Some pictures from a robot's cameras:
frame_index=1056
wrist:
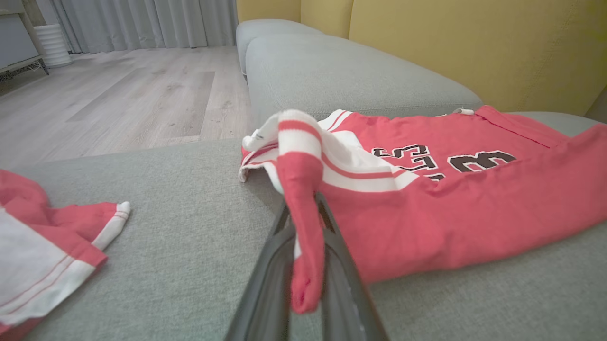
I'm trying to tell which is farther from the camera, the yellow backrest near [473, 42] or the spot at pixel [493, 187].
yellow backrest near [473, 42]
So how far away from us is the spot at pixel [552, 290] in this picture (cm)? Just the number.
12.9
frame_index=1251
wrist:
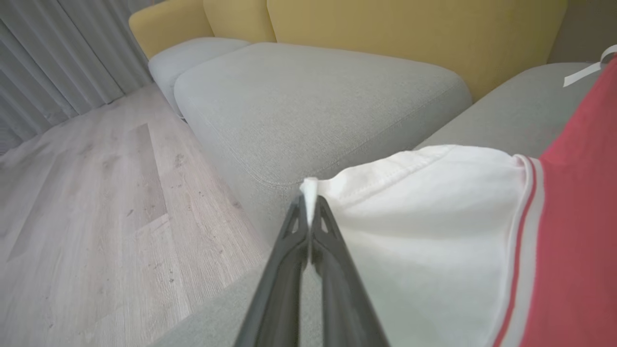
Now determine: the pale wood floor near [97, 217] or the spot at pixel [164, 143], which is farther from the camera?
spot at pixel [164, 143]
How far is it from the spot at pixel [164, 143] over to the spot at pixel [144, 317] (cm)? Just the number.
107.7
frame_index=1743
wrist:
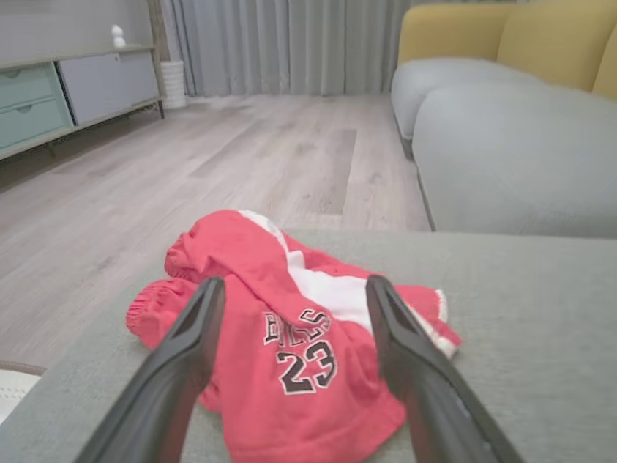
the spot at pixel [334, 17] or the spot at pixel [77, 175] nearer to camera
spot at pixel [77, 175]
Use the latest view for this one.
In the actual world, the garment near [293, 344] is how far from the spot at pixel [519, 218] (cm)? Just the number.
47.1
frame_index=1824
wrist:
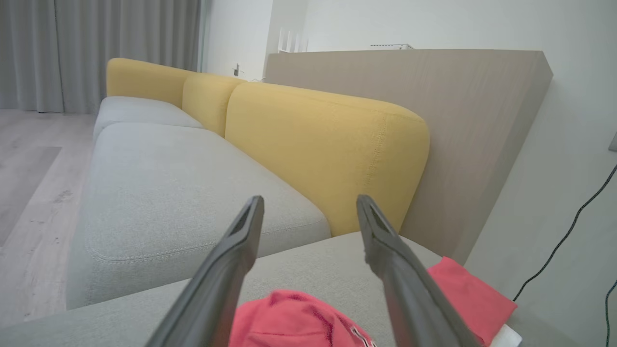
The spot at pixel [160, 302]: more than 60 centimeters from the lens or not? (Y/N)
N.
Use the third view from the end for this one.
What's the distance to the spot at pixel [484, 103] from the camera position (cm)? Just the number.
39.4
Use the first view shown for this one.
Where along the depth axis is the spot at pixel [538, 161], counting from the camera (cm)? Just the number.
22.3
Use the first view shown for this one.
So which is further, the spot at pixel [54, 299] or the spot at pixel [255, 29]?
spot at pixel [255, 29]
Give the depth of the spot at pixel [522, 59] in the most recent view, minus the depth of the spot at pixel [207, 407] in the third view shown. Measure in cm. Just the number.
41.1
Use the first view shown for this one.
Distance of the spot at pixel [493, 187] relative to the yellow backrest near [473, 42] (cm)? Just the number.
67.3
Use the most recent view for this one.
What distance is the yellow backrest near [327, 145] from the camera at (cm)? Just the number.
74.2
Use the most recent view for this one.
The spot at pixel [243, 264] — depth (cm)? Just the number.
7.8
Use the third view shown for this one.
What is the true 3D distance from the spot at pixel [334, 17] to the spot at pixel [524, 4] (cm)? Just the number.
156.4
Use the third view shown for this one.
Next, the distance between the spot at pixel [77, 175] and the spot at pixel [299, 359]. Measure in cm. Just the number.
190.0
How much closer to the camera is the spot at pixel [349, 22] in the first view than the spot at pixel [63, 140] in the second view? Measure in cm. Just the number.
60.4
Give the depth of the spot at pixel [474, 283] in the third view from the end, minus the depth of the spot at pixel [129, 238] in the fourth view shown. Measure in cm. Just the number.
-23.0
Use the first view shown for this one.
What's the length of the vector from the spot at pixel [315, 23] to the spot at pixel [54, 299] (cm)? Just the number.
219.8
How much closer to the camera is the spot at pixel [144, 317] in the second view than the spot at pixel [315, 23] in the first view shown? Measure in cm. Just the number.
121.2
